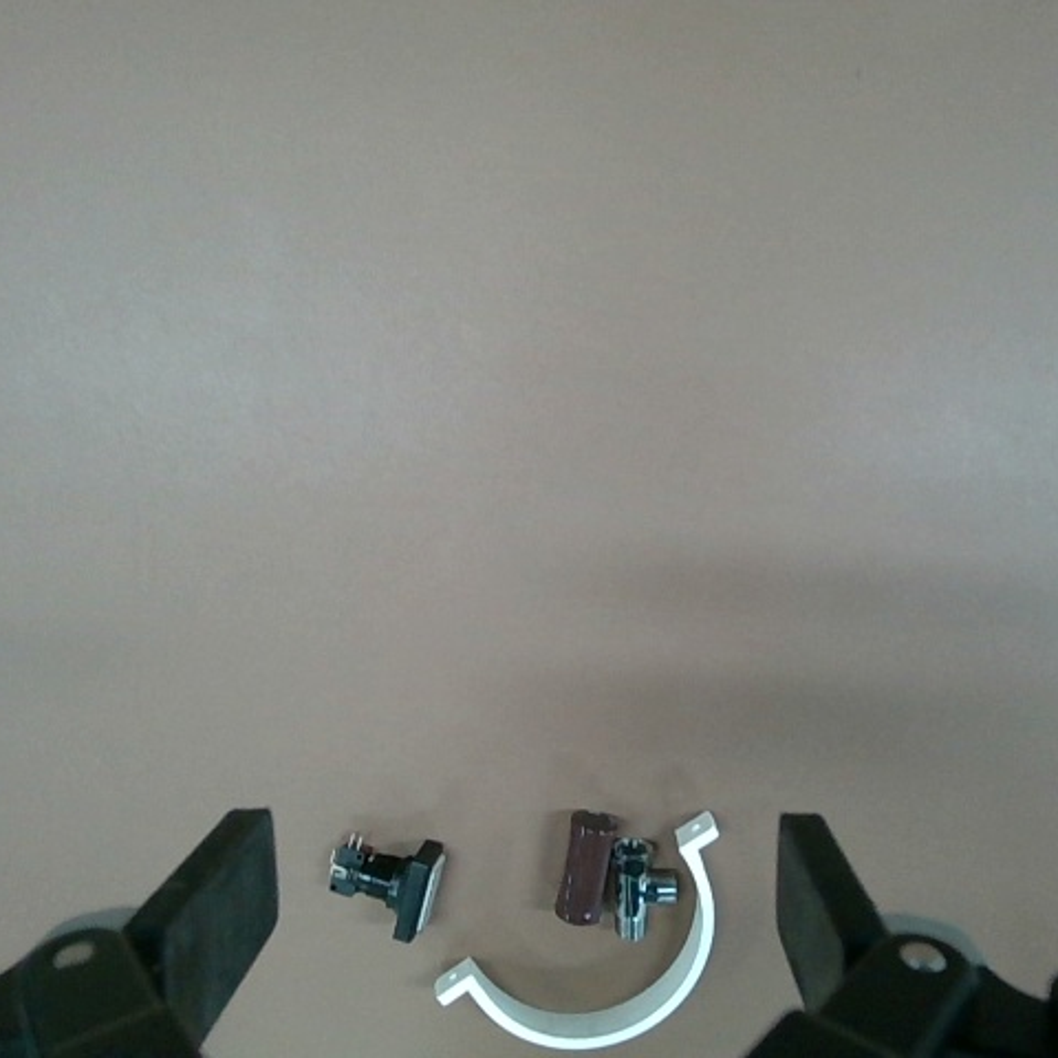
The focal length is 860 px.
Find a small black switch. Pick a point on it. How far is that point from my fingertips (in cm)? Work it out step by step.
Where the fingertips would meet: pixel (526, 861), depth ≈ 16.4 cm
Small black switch: pixel (391, 880), depth ≈ 50.0 cm
Forward = object depth - fingertip depth = 50.0 - 16.4 = 33.6 cm
Right of the fingertips ≈ -10.1 cm
Down from the fingertips ≈ 13.9 cm
Distance = √(forward² + right² + down²) = √(33.6² + (-10.1)² + 13.9²) = 37.7 cm
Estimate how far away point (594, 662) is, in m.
0.52
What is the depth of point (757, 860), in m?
0.54
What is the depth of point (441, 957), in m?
0.53
